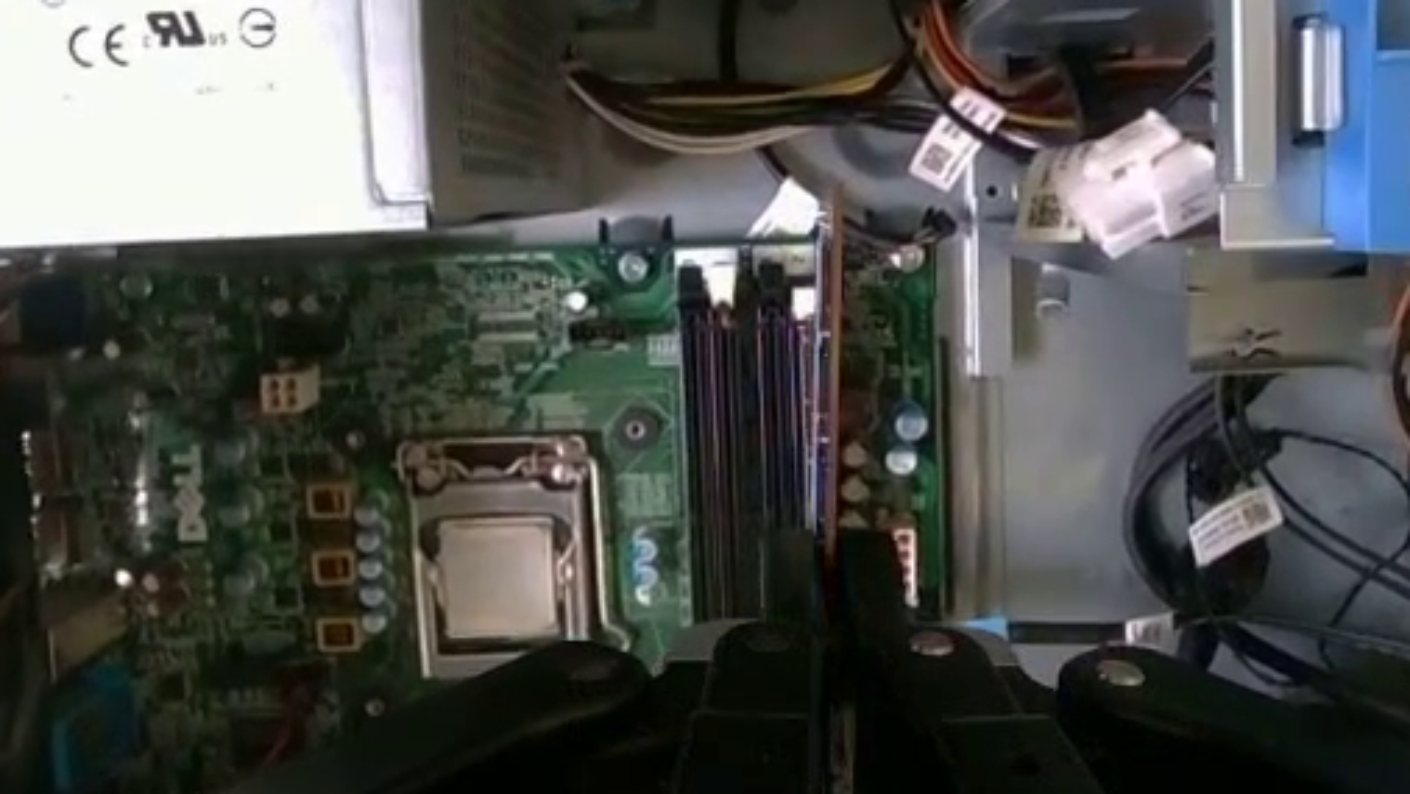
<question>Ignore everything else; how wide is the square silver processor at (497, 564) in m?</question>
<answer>~0.033 metres</answer>
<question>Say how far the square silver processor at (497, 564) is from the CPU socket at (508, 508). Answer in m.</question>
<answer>~0.015 metres</answer>
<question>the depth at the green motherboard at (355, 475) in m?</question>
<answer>~0.295 metres</answer>
